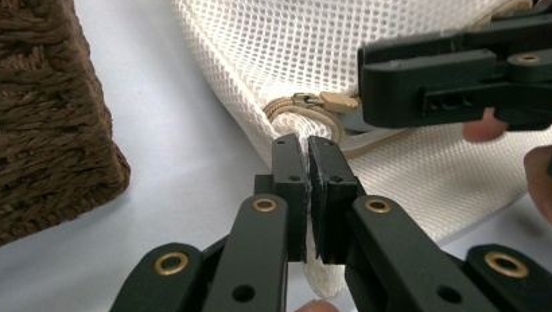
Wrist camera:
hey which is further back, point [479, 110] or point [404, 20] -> point [404, 20]
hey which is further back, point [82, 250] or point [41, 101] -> point [82, 250]
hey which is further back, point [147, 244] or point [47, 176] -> point [147, 244]
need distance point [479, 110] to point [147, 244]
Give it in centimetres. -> around 13.4 cm
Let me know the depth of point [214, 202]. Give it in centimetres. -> around 13.7 cm
